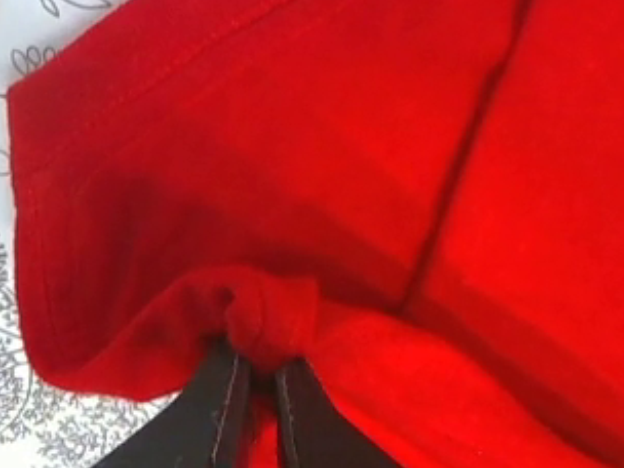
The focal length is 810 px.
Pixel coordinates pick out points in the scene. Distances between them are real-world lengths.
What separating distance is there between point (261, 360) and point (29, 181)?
0.197ft

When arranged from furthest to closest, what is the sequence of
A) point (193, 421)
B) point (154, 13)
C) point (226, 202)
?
point (226, 202) > point (154, 13) > point (193, 421)

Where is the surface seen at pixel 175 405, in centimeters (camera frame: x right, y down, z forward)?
(-1.8, 2.3, 10.6)

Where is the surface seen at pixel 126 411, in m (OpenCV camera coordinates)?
(-0.048, 0.046, 0.205)

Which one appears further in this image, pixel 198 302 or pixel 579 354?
pixel 579 354

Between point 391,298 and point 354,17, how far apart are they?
0.068 metres

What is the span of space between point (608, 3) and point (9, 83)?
0.114 meters

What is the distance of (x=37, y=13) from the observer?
0.468 feet

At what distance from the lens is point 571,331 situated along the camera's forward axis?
19.6 centimetres

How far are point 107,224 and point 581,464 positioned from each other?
0.138 meters

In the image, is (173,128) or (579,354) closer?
(173,128)

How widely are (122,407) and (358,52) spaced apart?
0.361 feet

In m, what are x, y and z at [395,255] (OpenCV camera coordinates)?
(0.018, 0.005, 0.182)

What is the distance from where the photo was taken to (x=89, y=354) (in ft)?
0.576

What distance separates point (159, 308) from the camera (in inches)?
6.06

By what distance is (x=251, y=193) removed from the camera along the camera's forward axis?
0.168m

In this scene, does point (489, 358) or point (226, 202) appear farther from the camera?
point (489, 358)

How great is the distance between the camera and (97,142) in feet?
0.505

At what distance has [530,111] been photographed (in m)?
0.166

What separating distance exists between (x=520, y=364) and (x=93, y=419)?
10.9 cm

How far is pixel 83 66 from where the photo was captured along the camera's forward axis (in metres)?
0.148

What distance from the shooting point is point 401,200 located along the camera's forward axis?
0.174m

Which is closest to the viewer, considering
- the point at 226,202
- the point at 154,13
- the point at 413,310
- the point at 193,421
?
the point at 193,421
